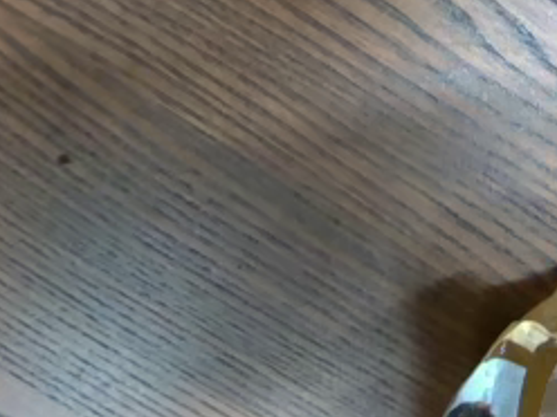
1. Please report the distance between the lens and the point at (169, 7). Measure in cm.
18.1 cm
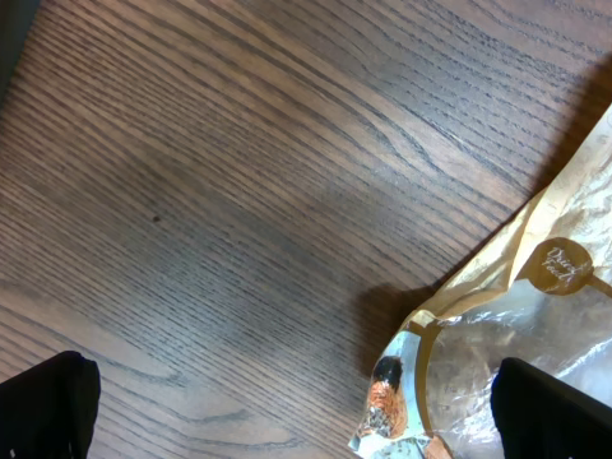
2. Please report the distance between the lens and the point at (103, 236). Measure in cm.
19.2 cm
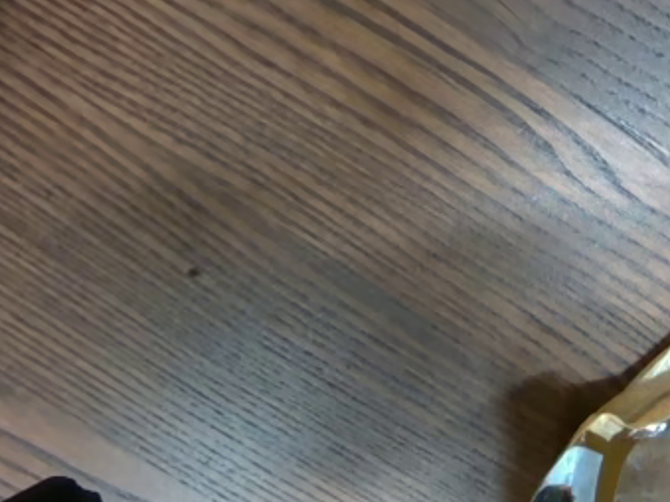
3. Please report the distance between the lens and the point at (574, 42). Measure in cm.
16.9 cm
